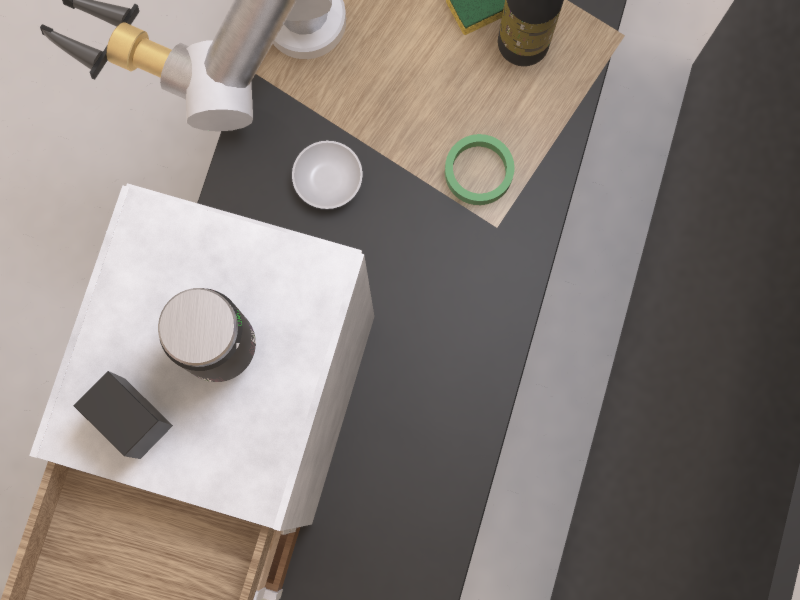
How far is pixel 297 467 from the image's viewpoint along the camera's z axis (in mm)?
1183

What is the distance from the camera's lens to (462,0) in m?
1.670

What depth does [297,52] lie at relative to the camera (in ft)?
5.454

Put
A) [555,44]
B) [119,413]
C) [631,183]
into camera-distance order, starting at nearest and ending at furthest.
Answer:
[119,413] < [555,44] < [631,183]

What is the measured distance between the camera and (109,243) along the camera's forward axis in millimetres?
1225

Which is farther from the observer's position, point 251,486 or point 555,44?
point 555,44

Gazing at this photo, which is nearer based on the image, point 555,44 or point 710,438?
point 710,438

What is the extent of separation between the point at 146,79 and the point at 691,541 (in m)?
1.643

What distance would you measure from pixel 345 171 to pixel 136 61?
1.061 feet

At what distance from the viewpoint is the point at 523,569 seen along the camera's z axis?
7.615 feet

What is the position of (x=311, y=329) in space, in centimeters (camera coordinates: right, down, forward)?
(-9.2, 3.1, 120.8)

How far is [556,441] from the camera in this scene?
7.759 feet

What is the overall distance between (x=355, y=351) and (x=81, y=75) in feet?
4.369

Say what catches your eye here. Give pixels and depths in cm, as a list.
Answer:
- box (123, 415): 112.2 cm
- bowl (327, 174): 165.6 cm

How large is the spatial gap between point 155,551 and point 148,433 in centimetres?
18.4

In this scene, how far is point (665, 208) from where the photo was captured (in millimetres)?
2287

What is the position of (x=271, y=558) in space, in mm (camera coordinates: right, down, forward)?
(-144, 290, 1304)

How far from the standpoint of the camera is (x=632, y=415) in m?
1.979
